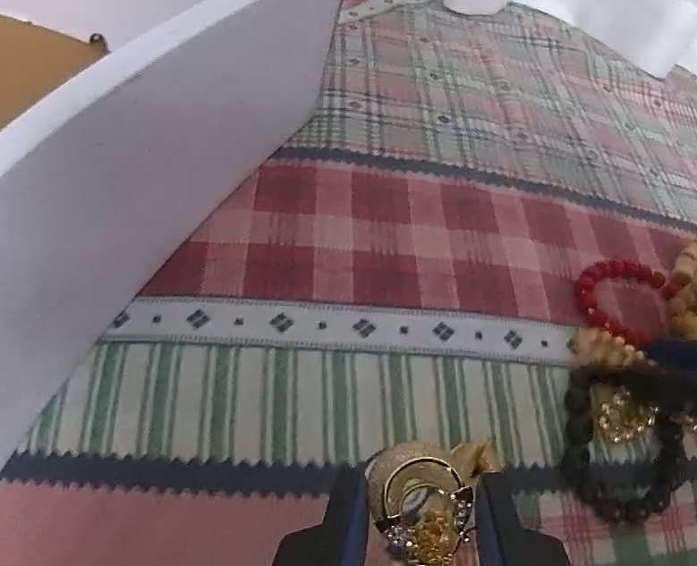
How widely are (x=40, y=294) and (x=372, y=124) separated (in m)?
0.204

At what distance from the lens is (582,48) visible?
431 millimetres

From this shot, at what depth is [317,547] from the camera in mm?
86

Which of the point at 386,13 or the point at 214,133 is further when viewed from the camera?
the point at 386,13

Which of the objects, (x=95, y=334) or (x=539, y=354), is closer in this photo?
(x=95, y=334)

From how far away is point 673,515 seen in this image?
0.192 m

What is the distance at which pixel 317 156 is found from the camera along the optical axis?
276 millimetres

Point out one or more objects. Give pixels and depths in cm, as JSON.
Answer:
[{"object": "white box", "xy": [3, 257], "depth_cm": 12.9}]

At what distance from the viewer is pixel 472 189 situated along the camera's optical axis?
0.931 ft

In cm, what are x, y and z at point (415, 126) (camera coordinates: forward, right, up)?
(30.7, 3.7, 9.0)

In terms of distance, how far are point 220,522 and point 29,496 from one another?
7.0 centimetres

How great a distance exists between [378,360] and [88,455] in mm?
115

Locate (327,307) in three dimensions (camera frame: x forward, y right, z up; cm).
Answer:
(22.3, -0.8, -1.0)

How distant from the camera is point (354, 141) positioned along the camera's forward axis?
0.288 m

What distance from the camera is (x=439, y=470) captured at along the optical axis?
119 millimetres

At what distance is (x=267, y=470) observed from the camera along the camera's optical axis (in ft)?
0.588

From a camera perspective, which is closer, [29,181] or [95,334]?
[29,181]

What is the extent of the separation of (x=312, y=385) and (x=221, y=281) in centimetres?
5.9
